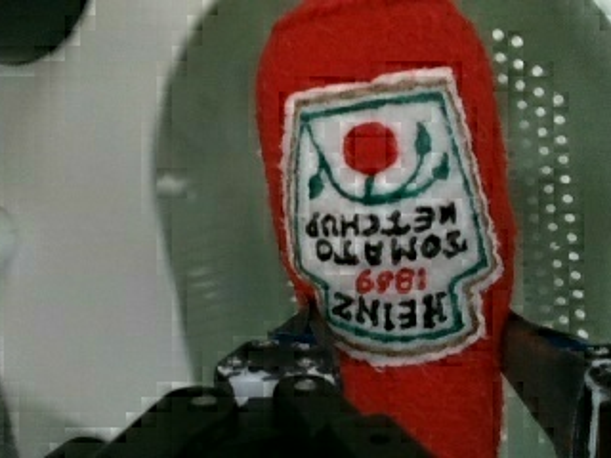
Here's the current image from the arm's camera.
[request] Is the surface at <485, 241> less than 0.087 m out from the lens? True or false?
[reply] False.
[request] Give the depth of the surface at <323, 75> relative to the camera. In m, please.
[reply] About 0.139 m.
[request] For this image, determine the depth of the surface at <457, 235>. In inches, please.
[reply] About 5.6 in.
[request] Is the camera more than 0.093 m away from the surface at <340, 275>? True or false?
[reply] True.
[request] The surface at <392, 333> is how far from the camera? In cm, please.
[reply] About 14.7 cm.
